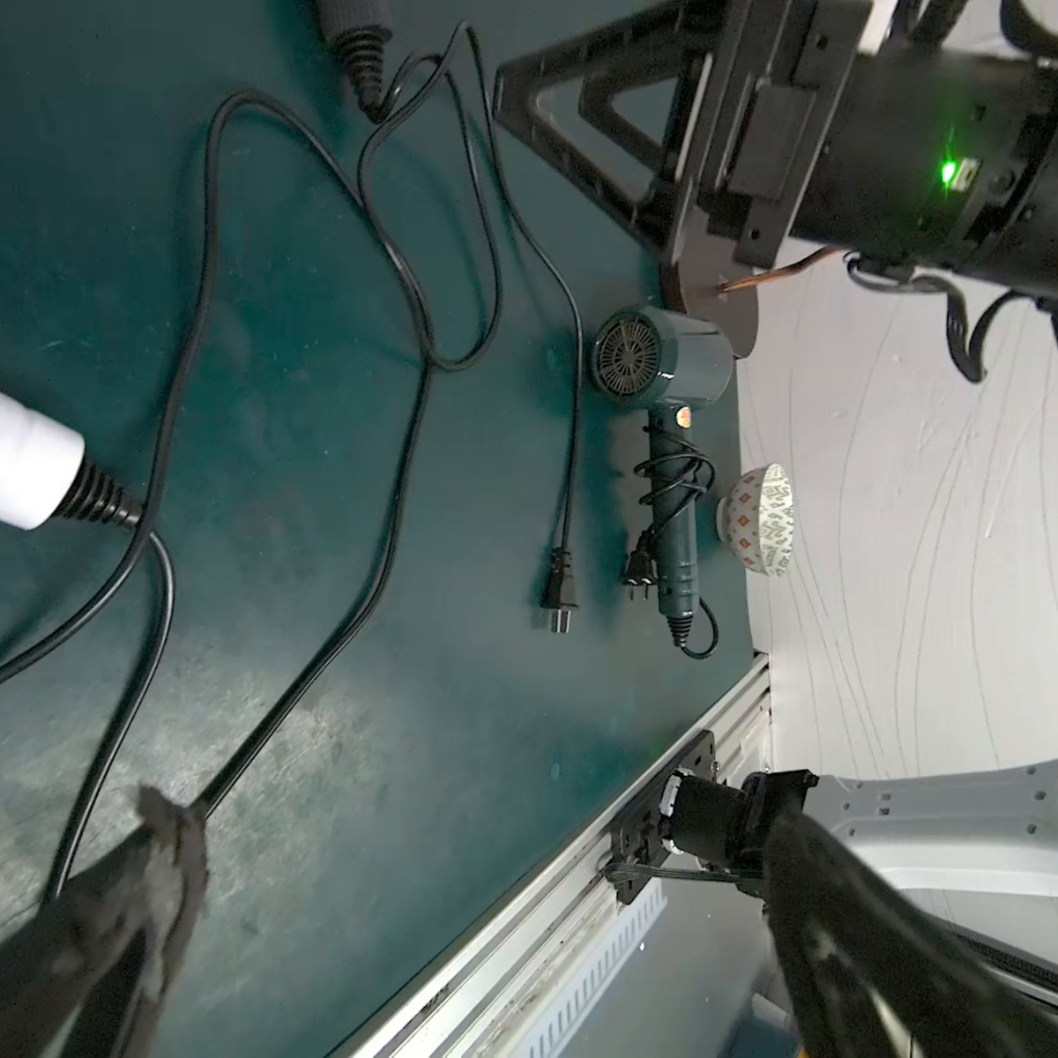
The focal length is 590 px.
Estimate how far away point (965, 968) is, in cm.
6.5
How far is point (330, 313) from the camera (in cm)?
29.4
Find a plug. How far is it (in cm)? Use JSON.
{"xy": [557, 592], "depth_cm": 42.0}
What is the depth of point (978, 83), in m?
0.16
